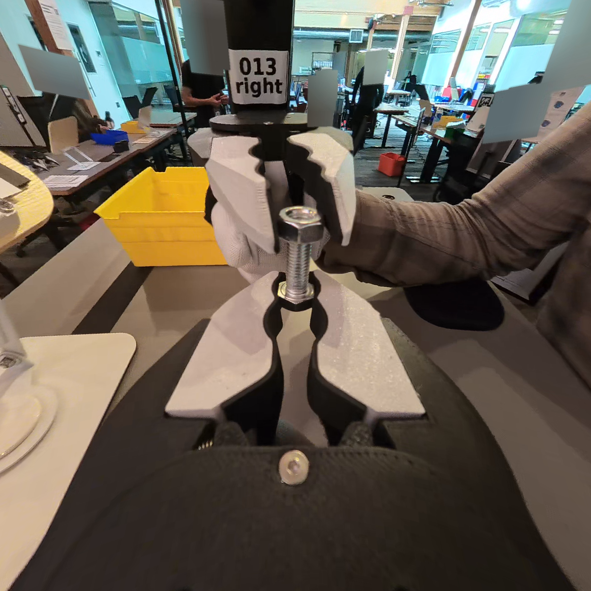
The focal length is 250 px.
distance from camera to the grey table at (191, 297) ... 374 mm.
Euclidean distance the grey table at (191, 297) to the plaid sleeve at (448, 230) ... 358 mm.
nearer of the threaded bolt at (299, 255) and the plaid sleeve at (448, 230) ... The threaded bolt.
